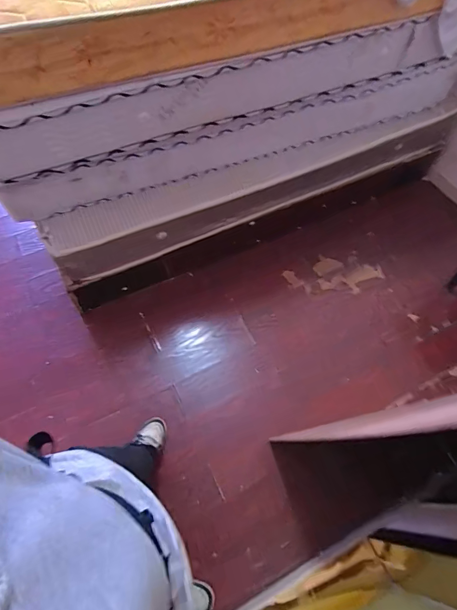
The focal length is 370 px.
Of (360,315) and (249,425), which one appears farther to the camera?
(360,315)

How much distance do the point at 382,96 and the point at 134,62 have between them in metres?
1.017

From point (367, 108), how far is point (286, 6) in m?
0.601

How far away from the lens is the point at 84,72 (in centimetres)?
91.3

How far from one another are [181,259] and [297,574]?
118.1cm

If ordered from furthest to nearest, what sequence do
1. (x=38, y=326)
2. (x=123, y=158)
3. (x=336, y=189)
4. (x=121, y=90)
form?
(x=336, y=189), (x=38, y=326), (x=123, y=158), (x=121, y=90)

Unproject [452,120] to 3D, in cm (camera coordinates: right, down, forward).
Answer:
(98.9, -82.5, 163.7)

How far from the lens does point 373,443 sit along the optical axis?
4.475ft

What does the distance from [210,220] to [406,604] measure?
124.4cm

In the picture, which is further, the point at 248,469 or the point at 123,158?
the point at 248,469

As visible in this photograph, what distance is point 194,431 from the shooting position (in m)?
1.375

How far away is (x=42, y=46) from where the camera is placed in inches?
32.32

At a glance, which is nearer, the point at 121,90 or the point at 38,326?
the point at 121,90

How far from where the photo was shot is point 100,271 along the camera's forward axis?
133.6cm

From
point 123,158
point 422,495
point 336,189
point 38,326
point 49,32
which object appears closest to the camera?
point 49,32

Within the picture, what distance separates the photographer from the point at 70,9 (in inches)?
32.58

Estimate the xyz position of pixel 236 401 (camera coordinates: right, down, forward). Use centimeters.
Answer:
(2.5, 36.2, 143.2)

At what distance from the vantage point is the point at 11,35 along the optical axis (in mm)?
777

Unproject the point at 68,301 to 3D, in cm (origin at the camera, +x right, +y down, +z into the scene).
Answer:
(-69.9, -2.0, 154.4)

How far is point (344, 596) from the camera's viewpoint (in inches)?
48.17

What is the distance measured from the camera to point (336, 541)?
124.5 cm

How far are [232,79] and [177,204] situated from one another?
1.439 ft

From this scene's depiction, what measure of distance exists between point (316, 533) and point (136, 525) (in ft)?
3.417
